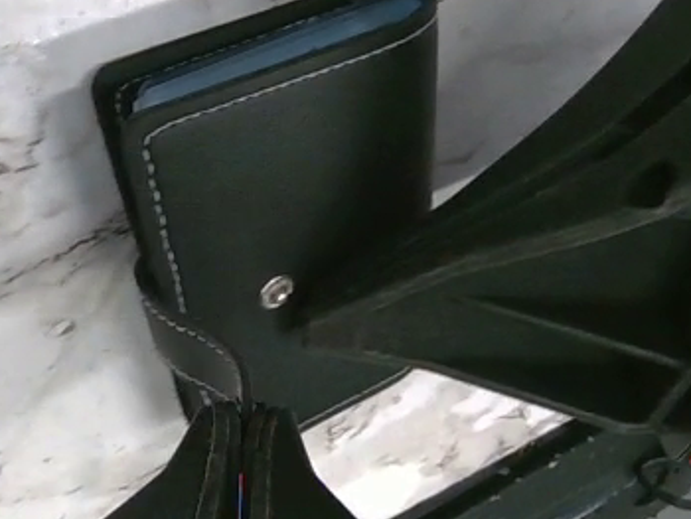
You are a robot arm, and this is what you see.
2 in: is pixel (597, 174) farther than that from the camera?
yep
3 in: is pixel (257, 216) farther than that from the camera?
yep
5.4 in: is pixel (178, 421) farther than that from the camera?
yep
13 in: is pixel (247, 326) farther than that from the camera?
nope
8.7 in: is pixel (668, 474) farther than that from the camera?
yep
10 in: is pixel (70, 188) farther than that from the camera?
nope
